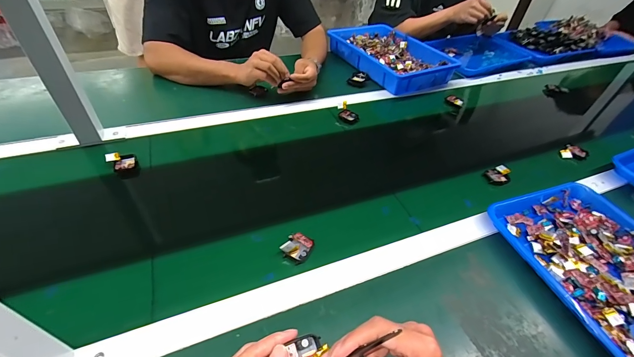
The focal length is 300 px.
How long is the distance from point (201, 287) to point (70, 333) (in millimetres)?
146

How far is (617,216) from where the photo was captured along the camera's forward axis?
53.4cm

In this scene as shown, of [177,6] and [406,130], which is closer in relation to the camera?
[177,6]

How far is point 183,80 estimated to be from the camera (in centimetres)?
75.8

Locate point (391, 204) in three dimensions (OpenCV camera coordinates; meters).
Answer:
(0.133, 0.046, 0.538)

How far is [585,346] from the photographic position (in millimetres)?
393

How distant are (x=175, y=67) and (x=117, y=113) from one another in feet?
0.689

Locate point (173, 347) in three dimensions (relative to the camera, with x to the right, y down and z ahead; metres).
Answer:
(-0.169, 0.199, 0.354)

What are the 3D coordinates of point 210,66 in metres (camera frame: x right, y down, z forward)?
(-0.263, -0.278, 0.743)

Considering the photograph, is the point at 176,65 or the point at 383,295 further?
the point at 176,65

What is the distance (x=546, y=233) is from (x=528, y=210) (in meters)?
0.055

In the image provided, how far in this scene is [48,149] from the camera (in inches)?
22.35

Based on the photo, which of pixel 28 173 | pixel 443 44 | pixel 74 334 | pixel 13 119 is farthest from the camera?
pixel 443 44

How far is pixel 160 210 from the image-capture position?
2.827 feet

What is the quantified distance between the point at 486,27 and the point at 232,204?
43.44 inches

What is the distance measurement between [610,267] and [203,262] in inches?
24.54

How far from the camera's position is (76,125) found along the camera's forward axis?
556 mm

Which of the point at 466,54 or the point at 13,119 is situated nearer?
the point at 13,119

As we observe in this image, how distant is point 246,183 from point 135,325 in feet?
2.721

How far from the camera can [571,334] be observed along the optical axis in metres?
0.404

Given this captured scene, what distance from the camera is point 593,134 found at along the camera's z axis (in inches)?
60.02

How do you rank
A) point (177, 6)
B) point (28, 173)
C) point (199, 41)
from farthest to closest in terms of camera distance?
point (199, 41) → point (177, 6) → point (28, 173)

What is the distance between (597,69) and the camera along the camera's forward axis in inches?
51.36
